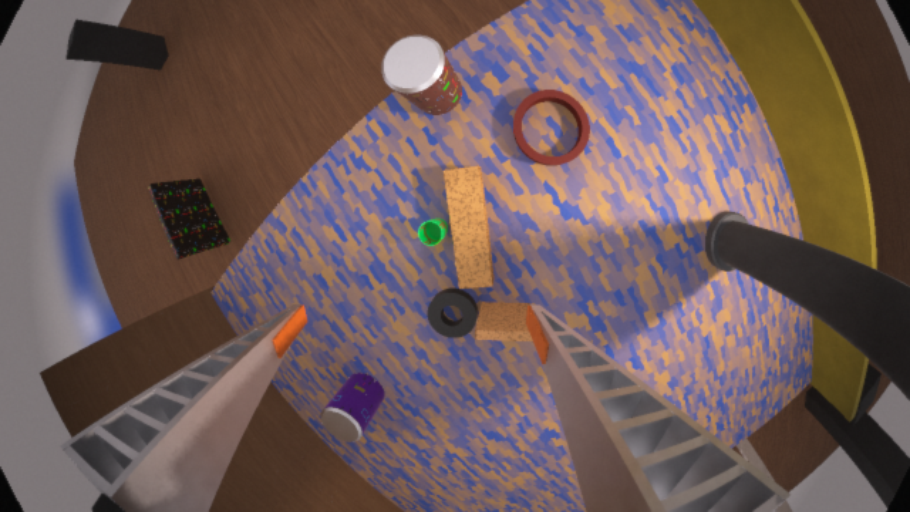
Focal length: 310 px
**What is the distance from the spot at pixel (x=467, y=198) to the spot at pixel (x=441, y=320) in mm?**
177

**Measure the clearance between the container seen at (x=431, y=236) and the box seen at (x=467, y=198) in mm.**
9

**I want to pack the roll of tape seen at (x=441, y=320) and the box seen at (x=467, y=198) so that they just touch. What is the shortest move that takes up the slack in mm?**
14

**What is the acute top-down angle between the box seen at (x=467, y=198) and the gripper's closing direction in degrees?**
83

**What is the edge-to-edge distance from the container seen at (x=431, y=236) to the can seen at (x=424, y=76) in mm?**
138

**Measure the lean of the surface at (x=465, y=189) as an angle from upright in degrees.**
90

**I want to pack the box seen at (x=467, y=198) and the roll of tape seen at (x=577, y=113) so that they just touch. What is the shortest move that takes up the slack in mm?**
56

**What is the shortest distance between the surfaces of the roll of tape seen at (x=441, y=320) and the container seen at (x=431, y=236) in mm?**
72

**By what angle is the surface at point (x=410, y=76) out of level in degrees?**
0

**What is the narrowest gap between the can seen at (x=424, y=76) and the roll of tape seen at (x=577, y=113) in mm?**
74

